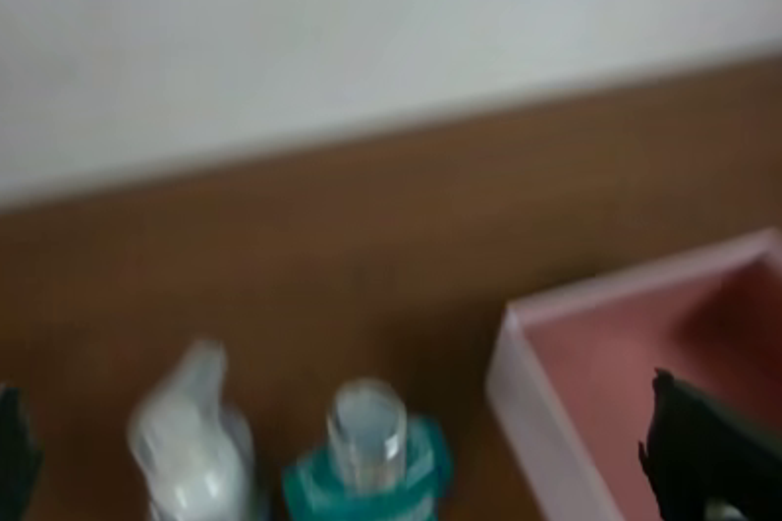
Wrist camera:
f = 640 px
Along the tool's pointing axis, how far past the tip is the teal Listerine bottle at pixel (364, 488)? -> 0.112 meters ahead.
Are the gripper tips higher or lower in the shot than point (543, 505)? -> In the shot, the gripper tips appear higher than point (543, 505).
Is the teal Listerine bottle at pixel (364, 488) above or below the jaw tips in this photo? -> The teal Listerine bottle at pixel (364, 488) appears below the jaw tips in the photo.
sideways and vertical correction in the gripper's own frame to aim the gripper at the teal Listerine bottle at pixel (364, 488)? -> Move 0.008 meters right and 0.154 meters down.
